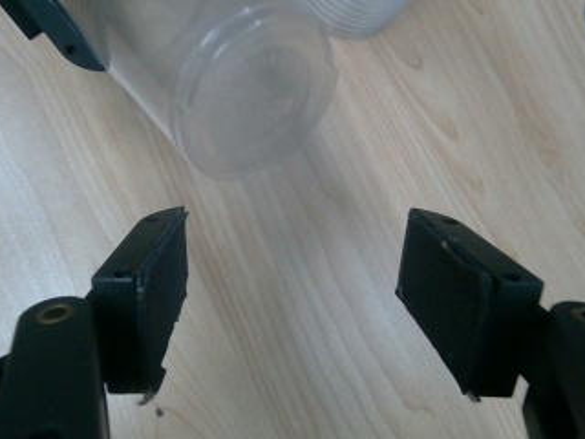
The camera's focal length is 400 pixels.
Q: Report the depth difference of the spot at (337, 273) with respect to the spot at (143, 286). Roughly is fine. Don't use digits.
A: six inches
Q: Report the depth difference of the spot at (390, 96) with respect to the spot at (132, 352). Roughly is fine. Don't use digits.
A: seven inches
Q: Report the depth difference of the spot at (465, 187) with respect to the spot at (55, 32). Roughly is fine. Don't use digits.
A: six inches
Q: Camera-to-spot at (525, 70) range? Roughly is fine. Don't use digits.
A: eleven inches
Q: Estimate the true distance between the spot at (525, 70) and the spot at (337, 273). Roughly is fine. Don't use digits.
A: eight inches
